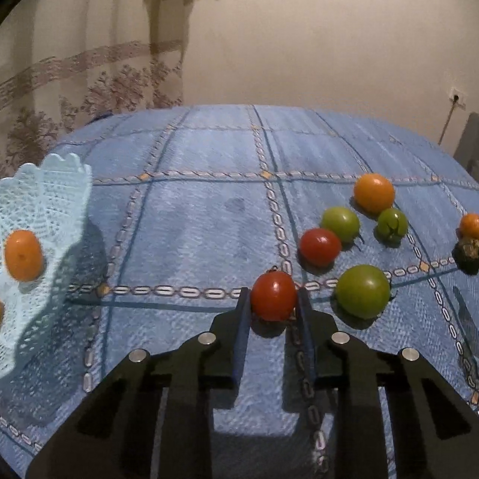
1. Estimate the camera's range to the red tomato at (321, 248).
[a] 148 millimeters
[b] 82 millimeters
a
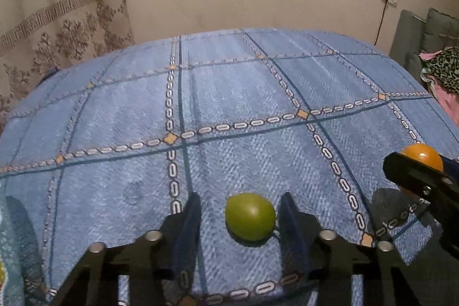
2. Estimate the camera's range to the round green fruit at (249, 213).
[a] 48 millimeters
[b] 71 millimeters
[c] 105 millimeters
c
